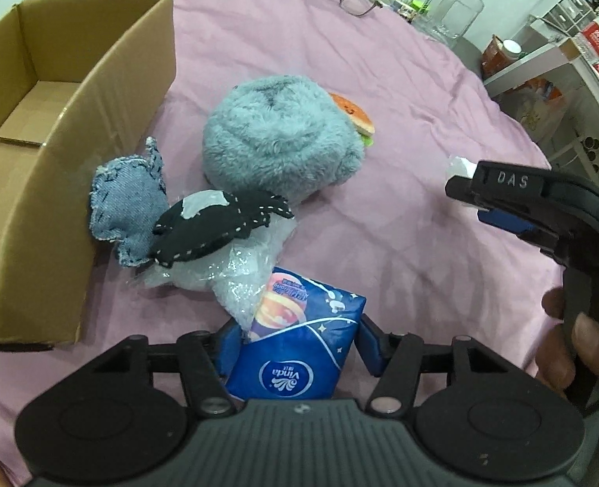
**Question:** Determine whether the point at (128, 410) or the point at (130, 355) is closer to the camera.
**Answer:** point at (128, 410)

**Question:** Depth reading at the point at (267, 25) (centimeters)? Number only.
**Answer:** 27.0

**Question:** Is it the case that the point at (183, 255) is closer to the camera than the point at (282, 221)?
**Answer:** yes

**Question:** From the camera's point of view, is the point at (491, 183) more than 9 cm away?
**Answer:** yes

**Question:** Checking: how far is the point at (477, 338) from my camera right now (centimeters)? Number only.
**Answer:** 19.9

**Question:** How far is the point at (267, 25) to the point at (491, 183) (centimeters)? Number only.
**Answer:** 30.0

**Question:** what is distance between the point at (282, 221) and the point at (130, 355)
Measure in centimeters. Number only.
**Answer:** 9.9

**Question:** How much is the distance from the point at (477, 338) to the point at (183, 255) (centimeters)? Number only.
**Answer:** 22.4

